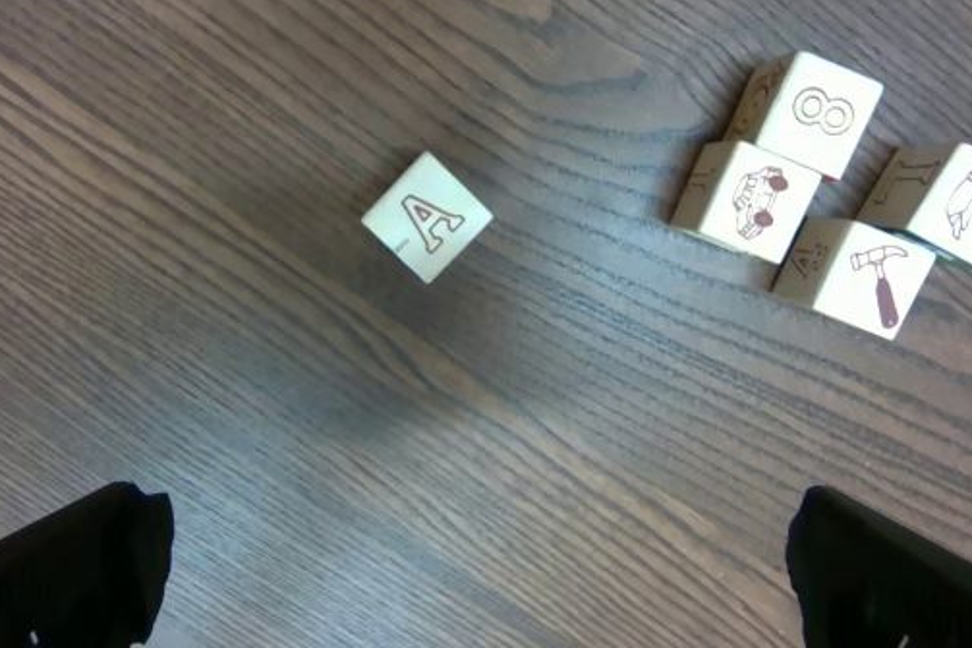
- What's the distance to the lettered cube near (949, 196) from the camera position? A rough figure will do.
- Approximately 8 inches.
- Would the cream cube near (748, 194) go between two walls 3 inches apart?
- Yes.
